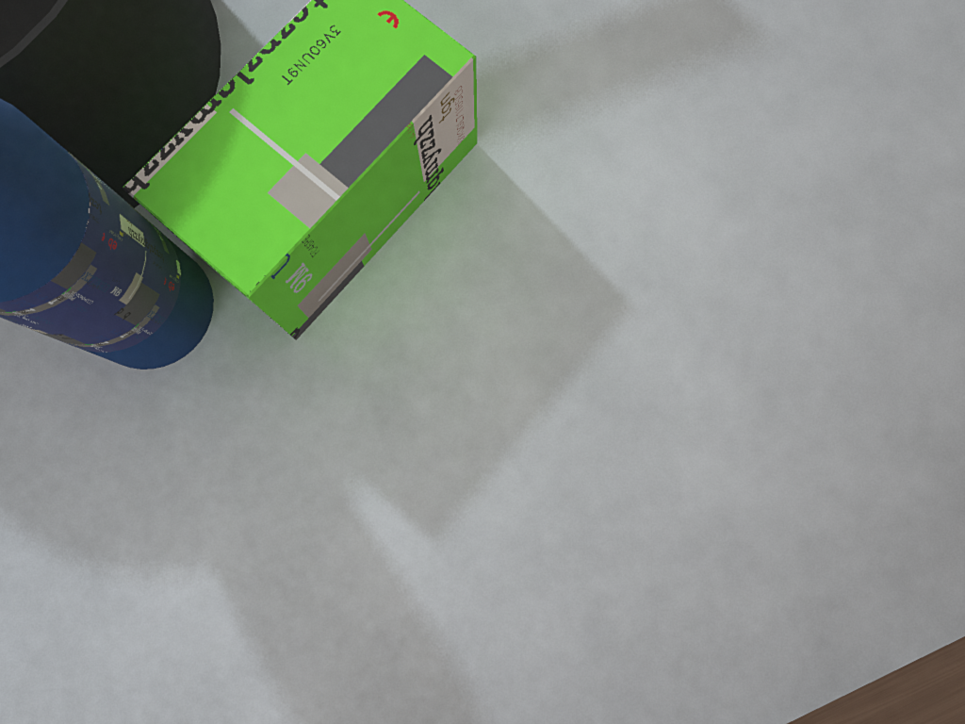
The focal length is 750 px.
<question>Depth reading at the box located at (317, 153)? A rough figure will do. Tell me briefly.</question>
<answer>I'd estimate 0.29 metres.</answer>
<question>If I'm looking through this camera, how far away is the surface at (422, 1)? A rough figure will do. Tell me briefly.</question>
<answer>It's 0.39 metres away.</answer>
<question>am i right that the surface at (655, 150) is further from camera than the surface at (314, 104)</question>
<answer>Yep.</answer>
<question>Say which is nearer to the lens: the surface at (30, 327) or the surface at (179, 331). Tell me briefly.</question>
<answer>The surface at (30, 327) is nearer the lens.</answer>
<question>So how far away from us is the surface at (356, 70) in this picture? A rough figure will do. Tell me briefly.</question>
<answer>The depth is 0.30 metres.</answer>
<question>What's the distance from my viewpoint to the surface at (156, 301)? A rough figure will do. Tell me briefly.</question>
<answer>Estimated at 0.30 metres.</answer>
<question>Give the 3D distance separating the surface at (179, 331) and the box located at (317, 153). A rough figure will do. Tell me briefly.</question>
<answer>Straight line: 0.10 metres.</answer>
